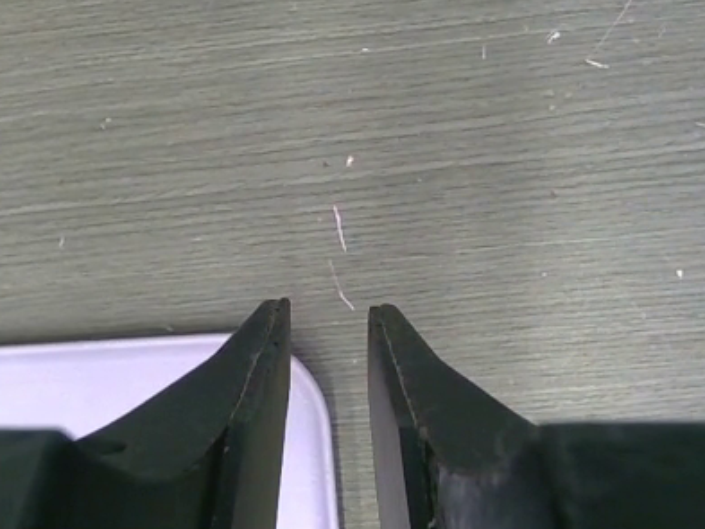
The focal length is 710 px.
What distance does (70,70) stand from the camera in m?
0.262

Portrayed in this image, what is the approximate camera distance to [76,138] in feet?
0.861

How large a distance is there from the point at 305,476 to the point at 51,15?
198 mm

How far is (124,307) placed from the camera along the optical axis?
0.263m

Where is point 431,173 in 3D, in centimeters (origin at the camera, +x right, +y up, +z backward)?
(2.9, 3.3, -25.6)

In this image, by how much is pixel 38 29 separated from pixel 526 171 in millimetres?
192

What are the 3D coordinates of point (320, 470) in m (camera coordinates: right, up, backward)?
(-0.012, -0.074, -0.257)

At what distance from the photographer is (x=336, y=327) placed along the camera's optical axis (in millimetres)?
259

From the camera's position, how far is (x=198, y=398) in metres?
0.092

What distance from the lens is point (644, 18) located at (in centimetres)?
25.1

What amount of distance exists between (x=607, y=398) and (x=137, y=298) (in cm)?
17.5

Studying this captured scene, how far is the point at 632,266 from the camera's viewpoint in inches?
9.96

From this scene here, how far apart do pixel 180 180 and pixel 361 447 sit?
119 mm

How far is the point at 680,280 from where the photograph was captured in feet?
0.828

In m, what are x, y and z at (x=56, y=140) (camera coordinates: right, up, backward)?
(-0.113, 0.047, -0.263)

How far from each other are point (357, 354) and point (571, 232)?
0.088 m

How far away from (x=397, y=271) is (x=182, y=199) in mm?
84

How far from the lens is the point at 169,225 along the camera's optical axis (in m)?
0.261
